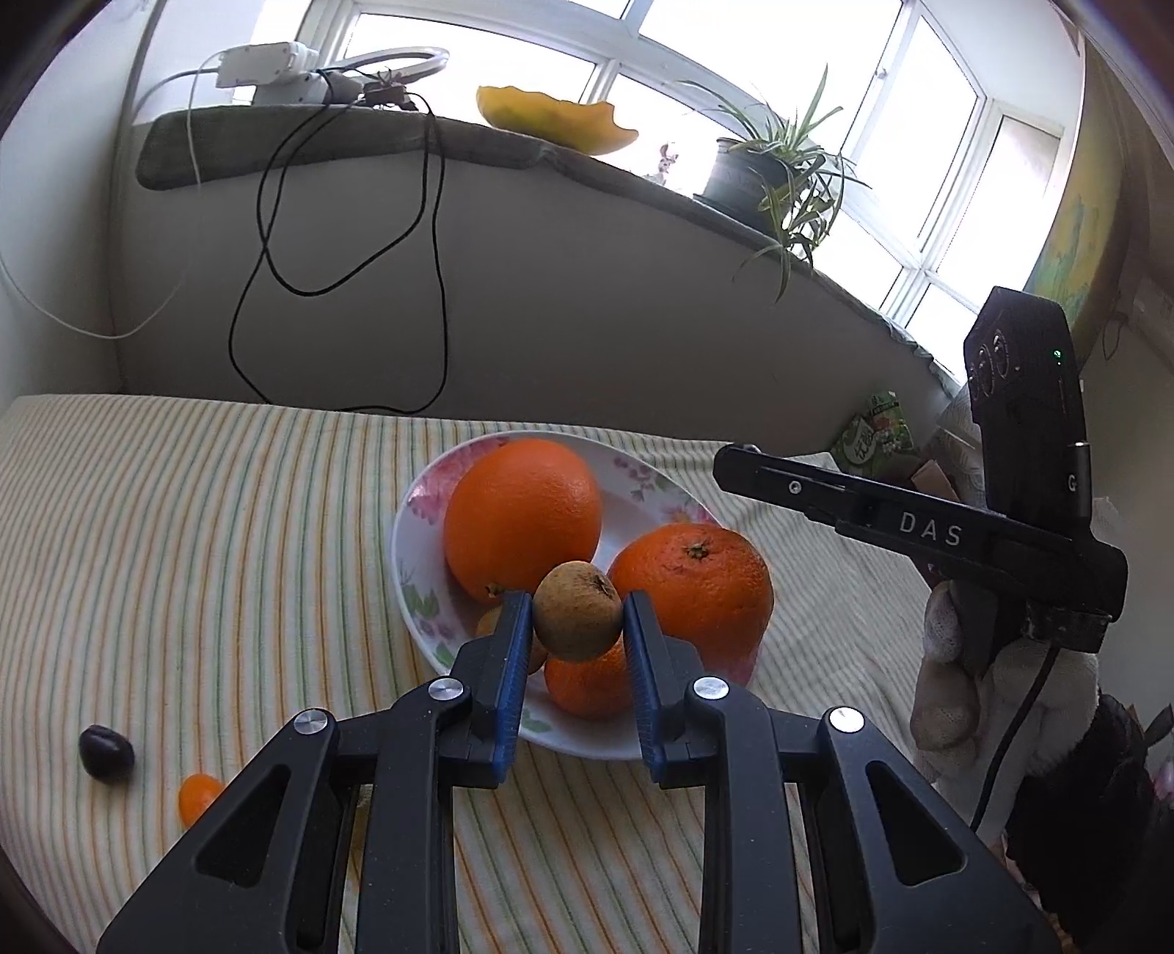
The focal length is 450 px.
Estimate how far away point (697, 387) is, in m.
0.62
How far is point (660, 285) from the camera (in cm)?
48.6
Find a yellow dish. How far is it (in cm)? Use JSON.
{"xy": [580, 127], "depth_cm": 34.8}
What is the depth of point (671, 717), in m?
0.07
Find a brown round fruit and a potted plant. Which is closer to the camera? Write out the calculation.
Brown round fruit: pixel (577, 601), depth ≈ 11.2 cm
Potted plant: pixel (776, 177), depth ≈ 38.7 cm
Depths: 11.2 < 38.7
Answer: brown round fruit
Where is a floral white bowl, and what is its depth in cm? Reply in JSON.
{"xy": [642, 498], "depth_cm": 26.1}
